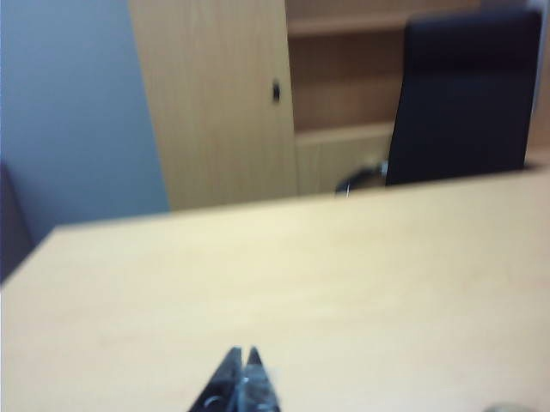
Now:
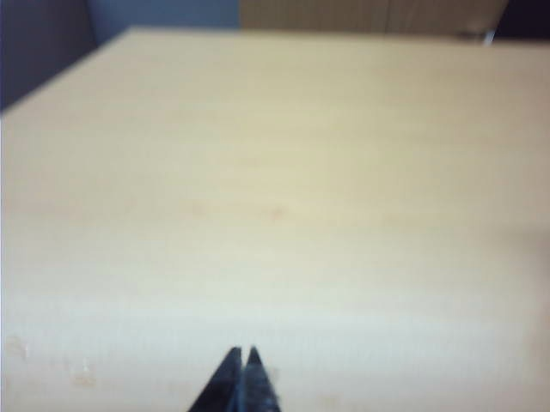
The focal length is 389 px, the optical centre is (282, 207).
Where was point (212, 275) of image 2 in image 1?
out of view
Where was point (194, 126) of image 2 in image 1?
[119, 359]
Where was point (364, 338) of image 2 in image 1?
out of view
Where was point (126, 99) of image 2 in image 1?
[50, 336]
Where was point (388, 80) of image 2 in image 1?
[298, 258]
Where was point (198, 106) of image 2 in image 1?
[123, 330]
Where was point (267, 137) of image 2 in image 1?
[193, 359]
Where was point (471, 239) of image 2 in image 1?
out of view
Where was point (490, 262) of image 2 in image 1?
out of view
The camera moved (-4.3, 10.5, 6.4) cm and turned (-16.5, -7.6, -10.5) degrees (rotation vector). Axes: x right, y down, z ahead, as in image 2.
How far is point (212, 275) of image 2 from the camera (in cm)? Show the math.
Match in image 1: out of view, so can't triangulate
Depth ≈ 27.7 cm
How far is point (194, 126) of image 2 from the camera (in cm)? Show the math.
Match in image 1: (119, 359)
Lens distortion: small
Without the rotation = (119, 359) rotated by (16.5, 7.6, 10.5) degrees = (171, 212)
Parallax in y = 212 − 126 = 86 px
Pixels from centre = 212 − 207 = 5 px
Depth = (focal length × move down − pixels from centre × move ahead) / parallax = (389 × 10.5 − 5 × 6.4) / 86 = (4084.5 − 32) / 86 = 4052.5 / 86 = 47.1 cm
